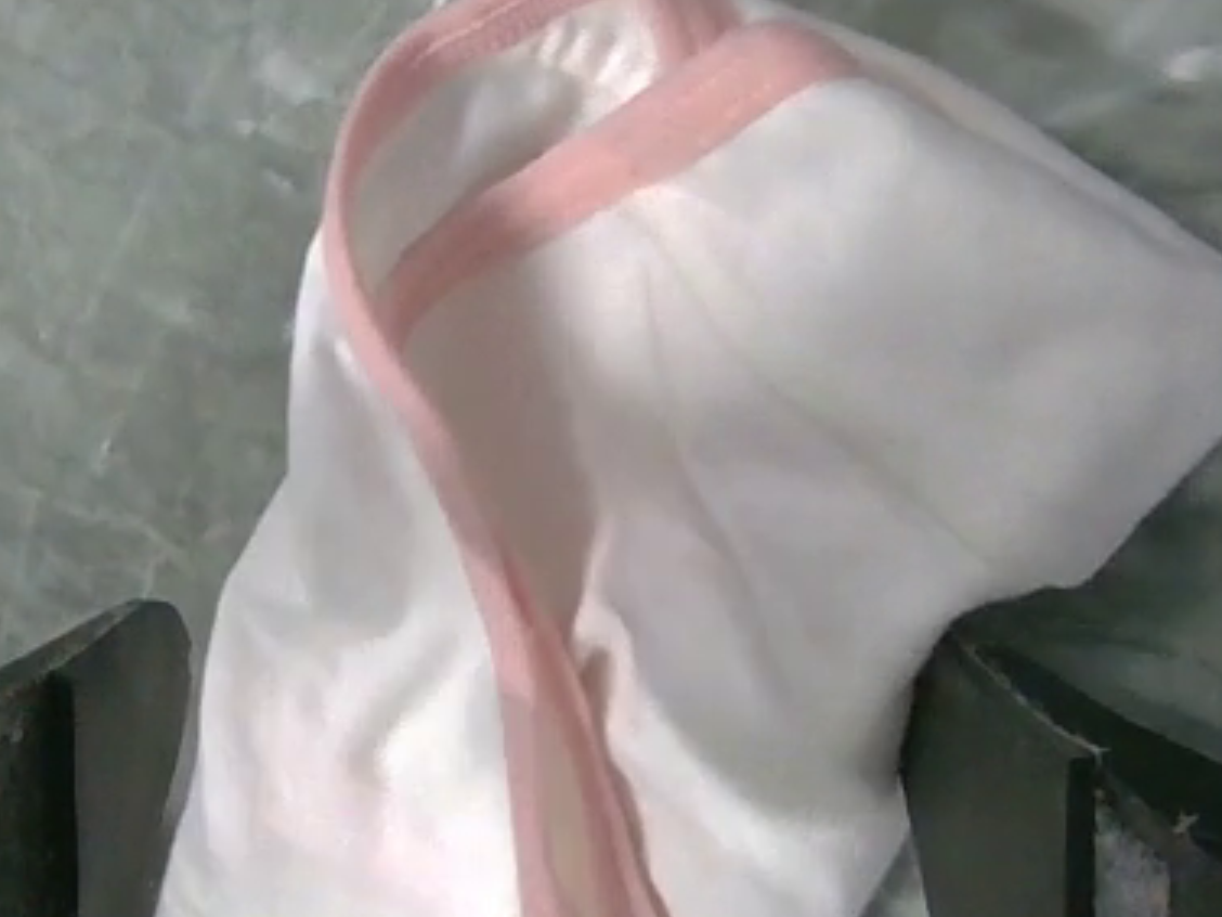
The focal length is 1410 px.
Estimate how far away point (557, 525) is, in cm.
16.3
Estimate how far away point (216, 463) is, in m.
0.22
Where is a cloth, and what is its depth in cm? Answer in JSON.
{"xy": [765, 359], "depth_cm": 14.6}
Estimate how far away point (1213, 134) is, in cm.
12.3
